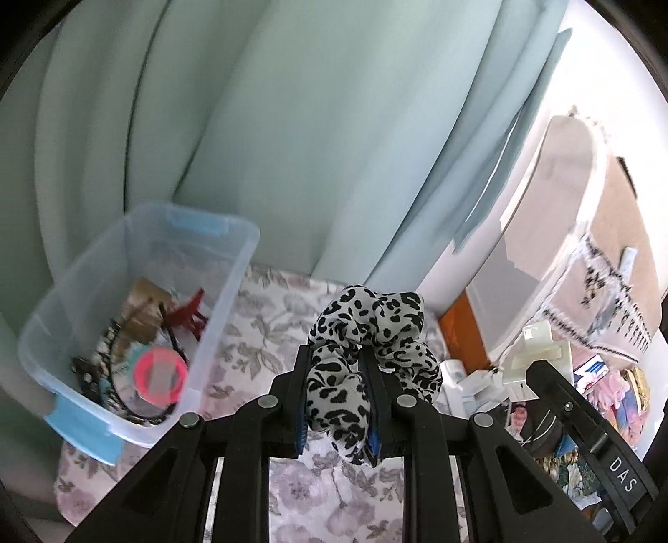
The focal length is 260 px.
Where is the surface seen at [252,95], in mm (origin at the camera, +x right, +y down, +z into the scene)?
(-104, -252, 262)

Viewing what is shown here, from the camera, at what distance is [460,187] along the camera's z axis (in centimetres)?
38.1

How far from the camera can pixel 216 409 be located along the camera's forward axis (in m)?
0.28

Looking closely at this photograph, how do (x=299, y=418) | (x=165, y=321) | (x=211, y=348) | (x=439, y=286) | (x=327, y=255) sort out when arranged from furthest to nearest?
(x=439, y=286) > (x=327, y=255) > (x=165, y=321) > (x=211, y=348) > (x=299, y=418)

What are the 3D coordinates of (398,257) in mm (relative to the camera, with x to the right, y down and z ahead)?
(132, -56, 493)

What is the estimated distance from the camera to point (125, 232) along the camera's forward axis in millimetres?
271

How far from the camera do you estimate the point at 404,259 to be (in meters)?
0.50

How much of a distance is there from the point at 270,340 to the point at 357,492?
26.3 cm

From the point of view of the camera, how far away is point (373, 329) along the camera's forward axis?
11.3cm

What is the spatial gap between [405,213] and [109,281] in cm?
46.4

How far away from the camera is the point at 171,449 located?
1.93 inches

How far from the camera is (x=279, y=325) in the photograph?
426mm

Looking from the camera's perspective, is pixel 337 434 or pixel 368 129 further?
pixel 368 129

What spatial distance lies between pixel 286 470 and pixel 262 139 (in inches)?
17.18

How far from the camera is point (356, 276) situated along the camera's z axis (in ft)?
1.73

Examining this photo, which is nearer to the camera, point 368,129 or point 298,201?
point 368,129

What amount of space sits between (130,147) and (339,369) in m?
0.41

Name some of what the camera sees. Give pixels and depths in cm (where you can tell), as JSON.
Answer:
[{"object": "clear plastic bin", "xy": [234, 267]}, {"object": "pink ring", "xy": [161, 376]}, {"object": "black-and-white leopard-print scrunchie", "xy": [374, 330], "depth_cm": 11.2}, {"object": "orange-brown board", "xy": [464, 330], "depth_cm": 48.2}]
